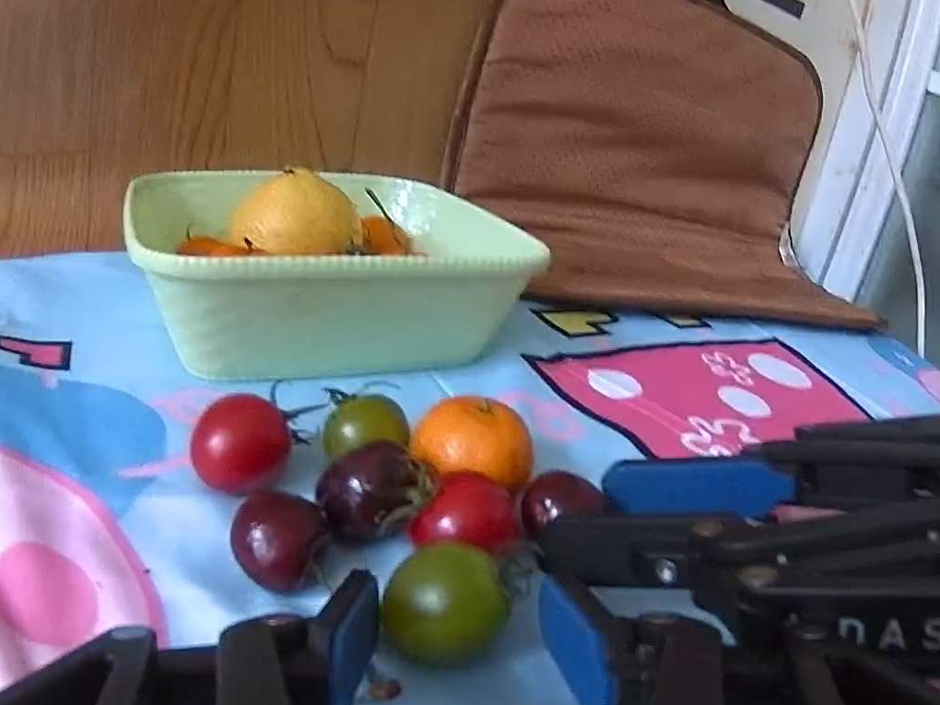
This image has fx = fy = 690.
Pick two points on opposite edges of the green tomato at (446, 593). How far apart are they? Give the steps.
Real span ~ 2.9 cm
Opposite edges: (446, 542), (446, 668)
Span in the image = 668 - 542 = 126 px
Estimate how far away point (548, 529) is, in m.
0.173
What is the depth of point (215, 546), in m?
0.175
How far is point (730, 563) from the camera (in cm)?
12.9
